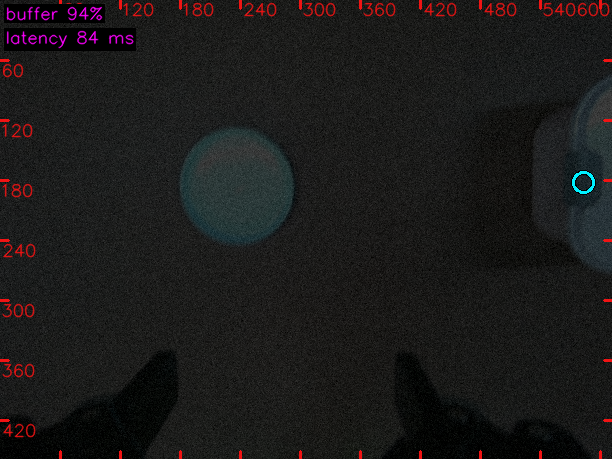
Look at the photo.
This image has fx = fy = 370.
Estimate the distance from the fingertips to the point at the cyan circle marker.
441 mm
